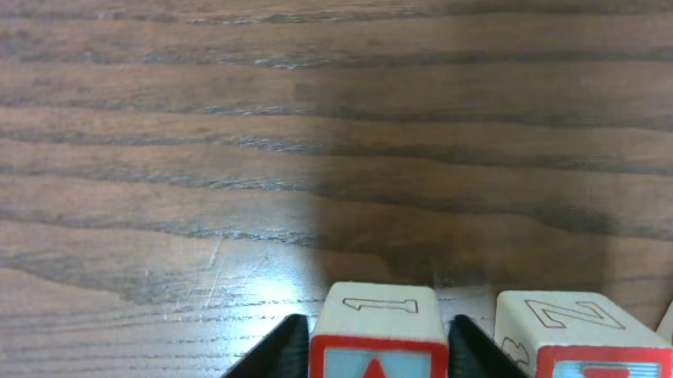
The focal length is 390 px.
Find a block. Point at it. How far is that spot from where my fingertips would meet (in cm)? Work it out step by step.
Where the fingertips would meet: pixel (371, 335), depth ≈ 9.5 cm
Block: pixel (378, 346), depth ≈ 7.9 cm
Forward = object depth - fingertip depth = 7.9 - 9.5 = -1.6 cm
Right of the fingertips ≈ 0.2 cm
Down from the fingertips ≈ -0.3 cm
Distance = √(forward² + right² + down²) = √((-1.6)² + 0.2² + (-0.3)²) = 1.6 cm
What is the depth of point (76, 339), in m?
0.118
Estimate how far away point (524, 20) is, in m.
0.100
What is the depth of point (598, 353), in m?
0.080
